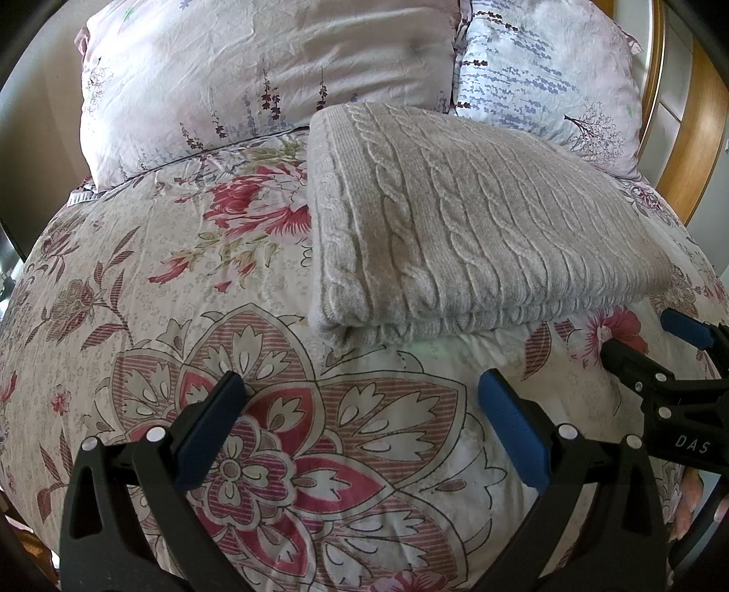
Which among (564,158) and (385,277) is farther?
(564,158)

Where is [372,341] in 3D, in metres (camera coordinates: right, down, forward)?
(0.004, 0.018, 0.111)

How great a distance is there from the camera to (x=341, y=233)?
100 mm

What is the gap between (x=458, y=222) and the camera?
0.112m

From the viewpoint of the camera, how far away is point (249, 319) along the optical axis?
0.123 meters

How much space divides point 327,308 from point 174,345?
86 millimetres

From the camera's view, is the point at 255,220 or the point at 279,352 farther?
the point at 255,220

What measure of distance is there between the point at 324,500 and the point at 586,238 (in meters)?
0.176

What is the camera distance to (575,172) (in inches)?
6.05

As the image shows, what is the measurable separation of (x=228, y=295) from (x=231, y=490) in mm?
93

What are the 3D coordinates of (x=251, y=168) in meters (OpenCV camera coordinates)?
(-0.103, -0.118, 0.222)

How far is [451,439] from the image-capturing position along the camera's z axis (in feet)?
0.299

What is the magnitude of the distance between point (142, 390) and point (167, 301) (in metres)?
0.054

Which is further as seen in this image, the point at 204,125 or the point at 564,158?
the point at 204,125

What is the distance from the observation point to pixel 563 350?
4.43 inches

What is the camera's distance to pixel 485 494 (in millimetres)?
76

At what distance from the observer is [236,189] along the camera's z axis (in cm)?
20.3

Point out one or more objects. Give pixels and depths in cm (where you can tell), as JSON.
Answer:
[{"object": "wooden headboard", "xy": [697, 150]}, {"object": "floral bedcover", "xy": [192, 283], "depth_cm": 13.8}, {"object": "grey cable-knit sweater", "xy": [460, 219]}]
